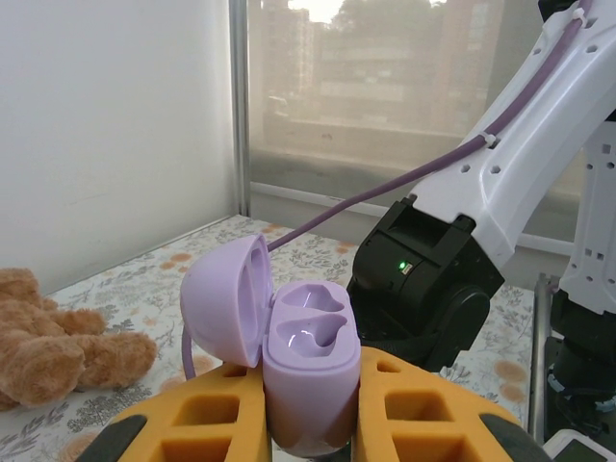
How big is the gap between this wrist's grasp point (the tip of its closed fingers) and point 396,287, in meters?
0.145

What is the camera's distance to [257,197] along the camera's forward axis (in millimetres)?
1103

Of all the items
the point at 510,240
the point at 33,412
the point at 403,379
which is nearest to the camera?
the point at 403,379

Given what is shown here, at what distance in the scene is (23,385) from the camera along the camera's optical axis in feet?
1.120

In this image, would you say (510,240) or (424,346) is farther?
(510,240)

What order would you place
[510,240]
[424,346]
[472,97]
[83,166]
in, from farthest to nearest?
[472,97] > [83,166] > [510,240] > [424,346]

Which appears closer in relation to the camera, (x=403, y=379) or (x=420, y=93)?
(x=403, y=379)

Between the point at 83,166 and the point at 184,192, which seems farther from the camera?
the point at 184,192

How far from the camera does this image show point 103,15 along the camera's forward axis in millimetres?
657

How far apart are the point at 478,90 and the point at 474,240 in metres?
0.651

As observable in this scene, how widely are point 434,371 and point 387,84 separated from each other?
2.405 ft

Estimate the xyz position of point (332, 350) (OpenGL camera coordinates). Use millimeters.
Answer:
(6, -24, -76)

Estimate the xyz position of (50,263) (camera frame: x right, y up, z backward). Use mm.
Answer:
(-454, -57, -673)

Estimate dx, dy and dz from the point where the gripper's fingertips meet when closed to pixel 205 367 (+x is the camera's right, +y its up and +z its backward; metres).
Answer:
(-0.128, -0.140, -0.392)

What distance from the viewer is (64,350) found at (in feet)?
1.176

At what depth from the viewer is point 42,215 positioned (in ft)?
2.116

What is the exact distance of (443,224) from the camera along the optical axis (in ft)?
0.760

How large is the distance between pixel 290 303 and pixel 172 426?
40 millimetres

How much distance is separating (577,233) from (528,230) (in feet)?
1.494

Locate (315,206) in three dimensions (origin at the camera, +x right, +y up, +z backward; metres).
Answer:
(0.030, 0.066, -1.013)

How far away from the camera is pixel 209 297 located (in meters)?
0.073

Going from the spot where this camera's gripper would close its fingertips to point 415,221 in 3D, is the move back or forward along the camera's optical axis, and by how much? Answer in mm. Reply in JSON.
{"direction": "forward", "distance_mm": 159}

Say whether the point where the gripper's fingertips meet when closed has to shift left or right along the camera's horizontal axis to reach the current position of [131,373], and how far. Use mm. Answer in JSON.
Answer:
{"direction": "left", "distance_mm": 198}

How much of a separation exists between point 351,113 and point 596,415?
704 mm

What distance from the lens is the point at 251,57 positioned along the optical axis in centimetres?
95.9

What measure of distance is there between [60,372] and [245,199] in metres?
0.741

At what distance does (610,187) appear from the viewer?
0.318 m
